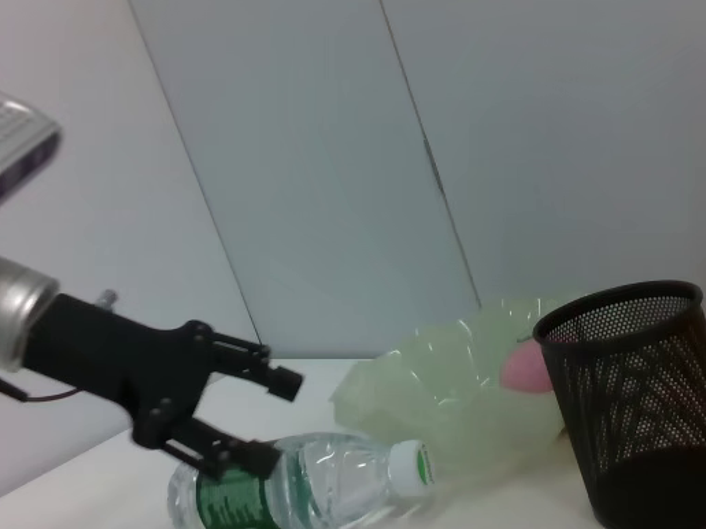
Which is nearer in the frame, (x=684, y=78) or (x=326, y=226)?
(x=684, y=78)

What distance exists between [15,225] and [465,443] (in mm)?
567

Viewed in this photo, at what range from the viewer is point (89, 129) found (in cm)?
92.9

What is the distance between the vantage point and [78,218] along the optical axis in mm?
915

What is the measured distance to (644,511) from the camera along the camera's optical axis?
398 mm

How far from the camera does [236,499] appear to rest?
49.4 centimetres

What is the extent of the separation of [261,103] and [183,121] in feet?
0.542

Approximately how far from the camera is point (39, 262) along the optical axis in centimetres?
88.5

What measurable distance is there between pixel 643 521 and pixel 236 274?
696mm

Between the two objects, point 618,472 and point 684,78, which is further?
point 684,78

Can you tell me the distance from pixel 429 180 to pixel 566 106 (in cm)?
15.8

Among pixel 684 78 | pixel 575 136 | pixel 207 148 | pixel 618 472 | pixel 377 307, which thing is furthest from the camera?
pixel 207 148

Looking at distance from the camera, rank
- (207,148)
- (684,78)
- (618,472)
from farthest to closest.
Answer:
(207,148) > (684,78) > (618,472)

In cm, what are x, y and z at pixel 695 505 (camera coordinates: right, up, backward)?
(16.2, -11.4, -39.2)

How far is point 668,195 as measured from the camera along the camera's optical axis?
0.552 m

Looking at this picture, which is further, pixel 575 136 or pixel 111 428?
pixel 111 428

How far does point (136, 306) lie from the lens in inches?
37.33

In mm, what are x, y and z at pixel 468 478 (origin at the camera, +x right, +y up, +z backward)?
(74, -137, -529)

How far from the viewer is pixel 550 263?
64.8 cm

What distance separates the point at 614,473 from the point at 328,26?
1.578ft

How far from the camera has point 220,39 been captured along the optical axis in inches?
34.08

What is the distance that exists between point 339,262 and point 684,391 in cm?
50.5

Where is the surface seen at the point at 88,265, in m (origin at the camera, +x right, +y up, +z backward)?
(-0.289, -0.001, -0.918)
